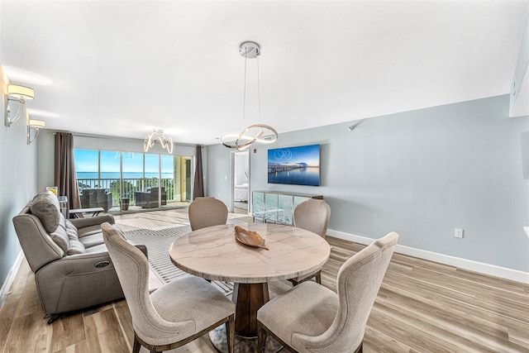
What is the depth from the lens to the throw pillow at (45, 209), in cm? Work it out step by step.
Edges: (36, 195), (59, 224)
Actual span across the line of sight ≈ 34.3 cm
Span in the image = sqrt((59 - 36)^2 + (224 - 195)^2) = 37 px
Focal length ≈ 230 px
Distance = focal length * actual span / span in the image = 230 * 34.3 / 37 = 213.2 cm
